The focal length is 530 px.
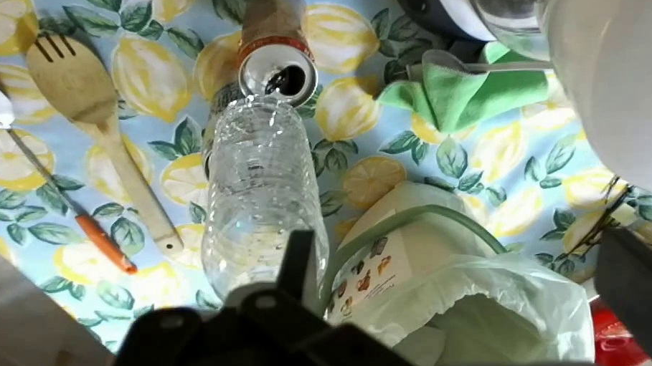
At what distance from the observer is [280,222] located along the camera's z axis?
0.271 m

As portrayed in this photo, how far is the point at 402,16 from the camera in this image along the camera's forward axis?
51.0 centimetres

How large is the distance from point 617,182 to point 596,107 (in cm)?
50.5

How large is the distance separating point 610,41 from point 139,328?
206 millimetres

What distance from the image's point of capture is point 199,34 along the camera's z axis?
50.3 centimetres

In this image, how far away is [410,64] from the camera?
1.769 feet

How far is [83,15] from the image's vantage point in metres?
0.484

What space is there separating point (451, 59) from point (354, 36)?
0.098 meters

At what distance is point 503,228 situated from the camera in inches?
27.06

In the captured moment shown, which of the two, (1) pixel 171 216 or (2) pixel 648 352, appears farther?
(1) pixel 171 216

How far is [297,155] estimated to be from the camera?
1.092 feet

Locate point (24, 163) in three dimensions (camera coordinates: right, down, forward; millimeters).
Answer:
(-310, -20, 566)

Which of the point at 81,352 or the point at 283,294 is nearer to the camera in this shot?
the point at 283,294

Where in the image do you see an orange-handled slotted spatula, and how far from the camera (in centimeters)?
(101, 241), 62.2 centimeters

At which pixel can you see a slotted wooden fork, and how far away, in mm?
[95,112], 530 mm

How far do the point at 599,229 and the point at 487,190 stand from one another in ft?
0.633

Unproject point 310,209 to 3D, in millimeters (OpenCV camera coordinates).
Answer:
(-8, 15, 294)

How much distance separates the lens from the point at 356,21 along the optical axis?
1.666 ft

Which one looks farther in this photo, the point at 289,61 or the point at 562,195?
the point at 562,195
